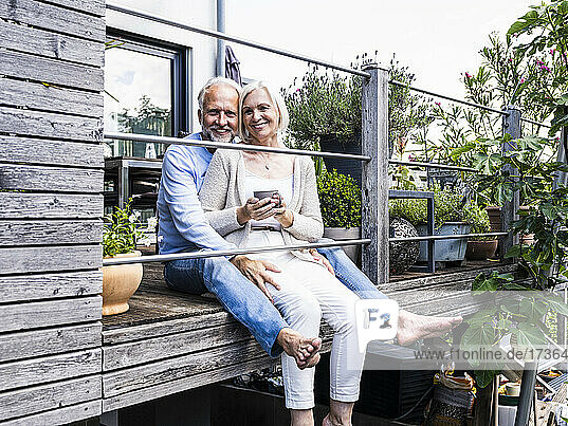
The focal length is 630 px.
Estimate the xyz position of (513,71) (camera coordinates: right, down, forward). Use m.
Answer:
(1.41, -0.87, 3.85)

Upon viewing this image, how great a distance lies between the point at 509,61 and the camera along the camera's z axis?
152 inches

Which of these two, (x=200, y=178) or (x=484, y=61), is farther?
(x=484, y=61)

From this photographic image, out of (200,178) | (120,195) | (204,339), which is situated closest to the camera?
(204,339)

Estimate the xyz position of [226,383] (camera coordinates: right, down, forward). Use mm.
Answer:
(-317, 945, 3474)

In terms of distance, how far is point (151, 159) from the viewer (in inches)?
150

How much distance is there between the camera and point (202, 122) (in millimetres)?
2296

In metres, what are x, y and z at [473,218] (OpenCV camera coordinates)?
(0.91, 0.03, 3.00)

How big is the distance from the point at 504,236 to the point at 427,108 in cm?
76

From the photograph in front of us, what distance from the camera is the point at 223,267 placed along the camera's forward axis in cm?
188

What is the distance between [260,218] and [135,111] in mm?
3121

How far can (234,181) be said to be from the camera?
2.14 metres

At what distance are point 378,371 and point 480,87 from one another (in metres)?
2.04

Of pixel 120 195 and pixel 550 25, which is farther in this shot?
pixel 120 195

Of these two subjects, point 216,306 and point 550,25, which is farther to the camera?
point 550,25

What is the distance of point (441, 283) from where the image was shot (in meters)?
2.72

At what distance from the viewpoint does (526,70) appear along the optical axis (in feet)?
13.5

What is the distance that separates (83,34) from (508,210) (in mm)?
2465

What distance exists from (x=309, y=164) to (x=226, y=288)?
0.69m

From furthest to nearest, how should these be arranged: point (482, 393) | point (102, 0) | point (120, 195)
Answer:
point (120, 195), point (482, 393), point (102, 0)

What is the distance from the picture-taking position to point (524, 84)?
2.48 meters

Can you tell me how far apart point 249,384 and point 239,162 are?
5.45 ft

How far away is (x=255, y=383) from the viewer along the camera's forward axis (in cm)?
336
